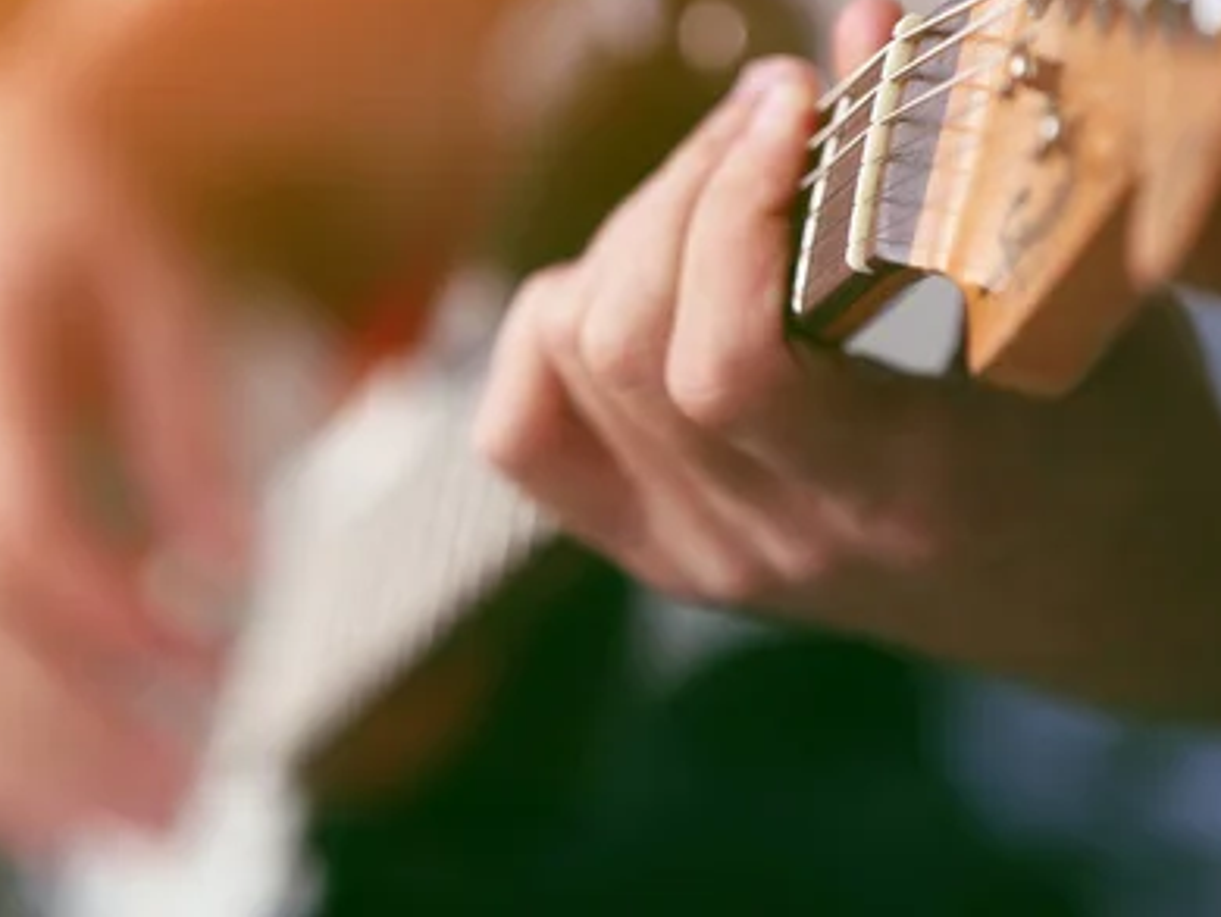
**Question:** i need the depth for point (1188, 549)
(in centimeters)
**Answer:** 73.4

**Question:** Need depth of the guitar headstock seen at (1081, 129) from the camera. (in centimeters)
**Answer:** 61.3

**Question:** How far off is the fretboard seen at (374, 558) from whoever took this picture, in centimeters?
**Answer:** 107.7

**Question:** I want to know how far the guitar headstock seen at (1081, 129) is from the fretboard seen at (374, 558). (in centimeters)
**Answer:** 50.4

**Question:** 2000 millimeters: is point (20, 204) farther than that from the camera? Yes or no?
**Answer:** No.

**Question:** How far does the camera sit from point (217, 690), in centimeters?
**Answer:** 120.7

